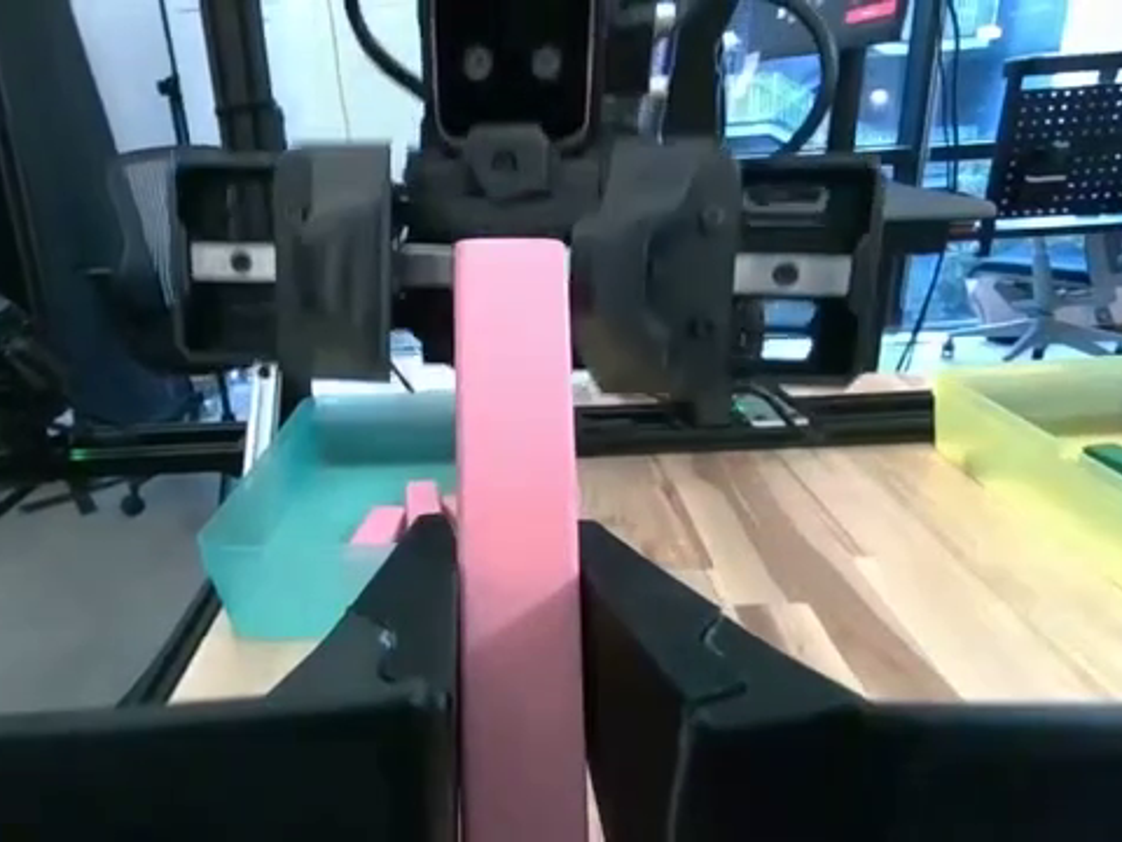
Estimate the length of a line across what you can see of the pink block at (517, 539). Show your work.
Real size ≈ 1.4 cm
Opposite edges: (457, 542), (577, 538)
Apparent size = √((577 - 457)² + (542 - 538)²) = 120 px
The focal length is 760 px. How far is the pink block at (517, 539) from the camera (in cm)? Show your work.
Depth = focal length · real size / apparent size = 760 · 1.4 / 120 = 8.9 cm
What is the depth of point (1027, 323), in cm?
307.0
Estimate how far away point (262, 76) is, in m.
0.566
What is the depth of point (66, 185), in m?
2.413
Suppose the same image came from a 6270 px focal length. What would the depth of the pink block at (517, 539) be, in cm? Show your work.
Depth = focal length · real size / apparent size = 6270 · 1.4 / 120 = 73.2 cm
